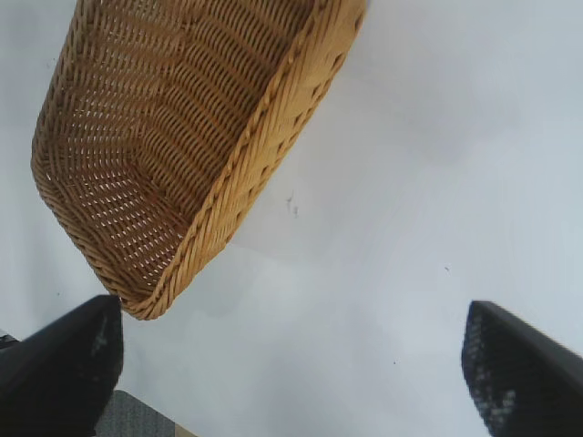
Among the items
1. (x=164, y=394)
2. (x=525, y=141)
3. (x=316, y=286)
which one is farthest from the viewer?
(x=164, y=394)

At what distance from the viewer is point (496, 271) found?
10.68 inches

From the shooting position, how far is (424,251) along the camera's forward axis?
0.956 feet

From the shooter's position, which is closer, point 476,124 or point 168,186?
point 476,124

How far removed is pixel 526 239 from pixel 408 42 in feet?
0.442

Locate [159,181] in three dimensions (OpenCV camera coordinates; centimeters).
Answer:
(-11.2, -2.2, 38.9)

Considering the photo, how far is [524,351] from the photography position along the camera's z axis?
0.095m

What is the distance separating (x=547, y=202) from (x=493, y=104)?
0.062 meters

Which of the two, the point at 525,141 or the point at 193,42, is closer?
the point at 525,141

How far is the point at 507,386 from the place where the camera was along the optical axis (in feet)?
0.332

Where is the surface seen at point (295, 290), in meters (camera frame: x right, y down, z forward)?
(0.001, 0.061, 0.343)

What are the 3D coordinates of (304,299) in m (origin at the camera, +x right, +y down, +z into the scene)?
(0.007, 0.067, 0.339)

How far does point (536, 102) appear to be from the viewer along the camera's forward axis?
25.4 cm

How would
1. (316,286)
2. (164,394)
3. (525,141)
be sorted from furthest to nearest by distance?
(164,394) > (316,286) > (525,141)

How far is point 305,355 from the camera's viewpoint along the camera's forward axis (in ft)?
1.130

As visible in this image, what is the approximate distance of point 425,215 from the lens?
28.9cm

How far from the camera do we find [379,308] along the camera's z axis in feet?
1.017

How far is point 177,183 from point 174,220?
0.031 m

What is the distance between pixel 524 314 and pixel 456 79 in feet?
0.458

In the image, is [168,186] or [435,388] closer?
[435,388]

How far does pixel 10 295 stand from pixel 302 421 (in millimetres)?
411

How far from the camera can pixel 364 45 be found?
29.9 cm

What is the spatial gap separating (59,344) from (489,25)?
0.862ft
